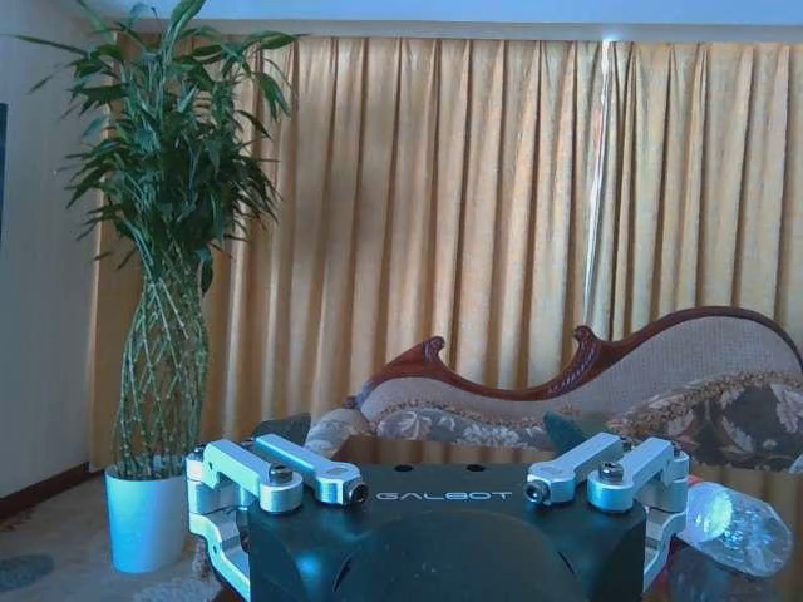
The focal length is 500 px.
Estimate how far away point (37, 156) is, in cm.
216.5
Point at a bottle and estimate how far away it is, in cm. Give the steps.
Pixel: (734, 527)
Opposite edges: (724, 563), (749, 497)
Apparent size = √((749 - 724)² + (563 - 497)²) = 71 px
Physical size ≈ 6.0 cm
Distance = focal length · physical size / apparent size = 500 · 6.0 / 71 = 42.3 cm
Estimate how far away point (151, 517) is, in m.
1.745
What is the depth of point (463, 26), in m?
2.346
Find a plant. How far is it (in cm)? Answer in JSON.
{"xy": [182, 182], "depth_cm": 176.3}
